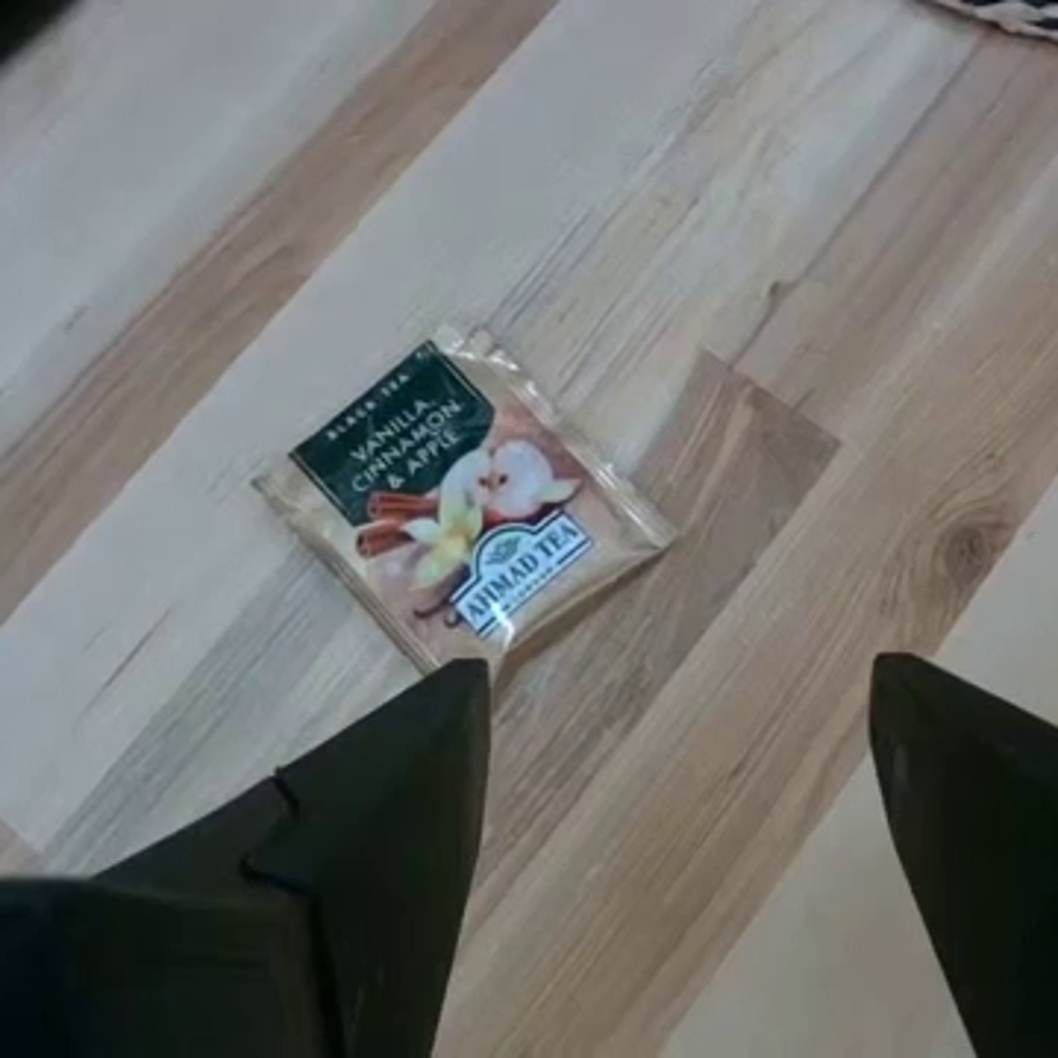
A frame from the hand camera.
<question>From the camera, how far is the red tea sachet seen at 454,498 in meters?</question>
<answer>About 0.219 m</answer>
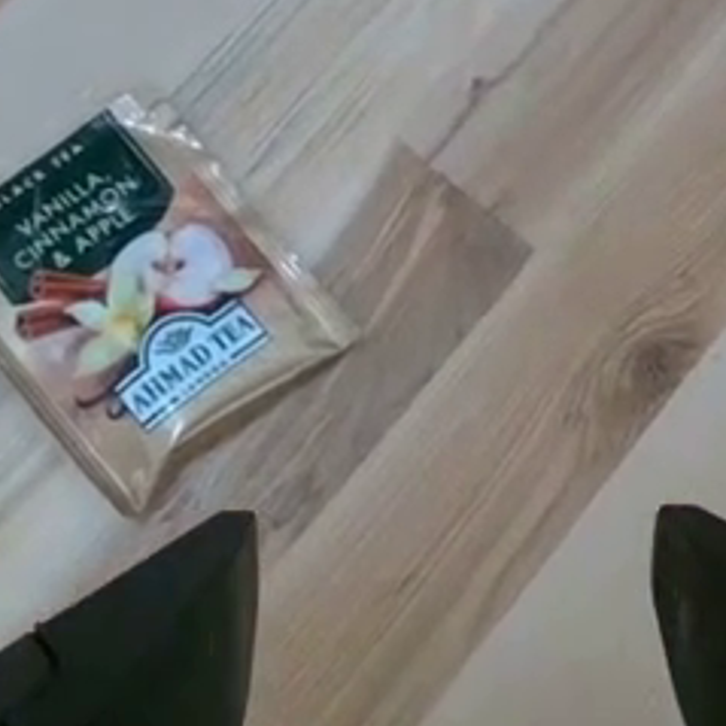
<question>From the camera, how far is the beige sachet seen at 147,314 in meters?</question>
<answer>About 0.211 m</answer>
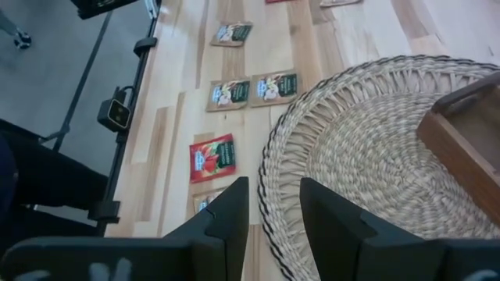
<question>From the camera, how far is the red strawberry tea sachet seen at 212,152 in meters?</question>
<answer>About 0.395 m</answer>
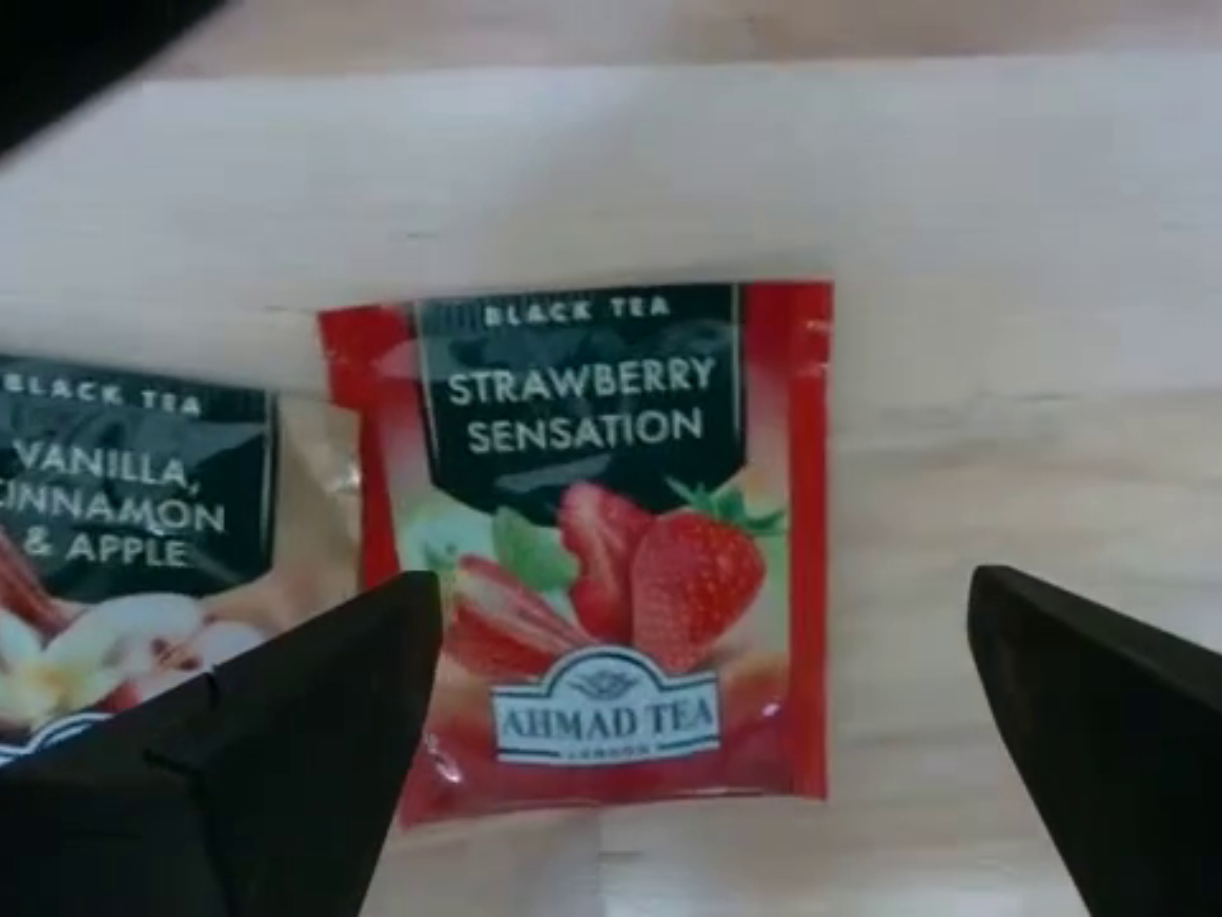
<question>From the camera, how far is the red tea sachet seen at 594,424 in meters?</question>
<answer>About 0.110 m</answer>
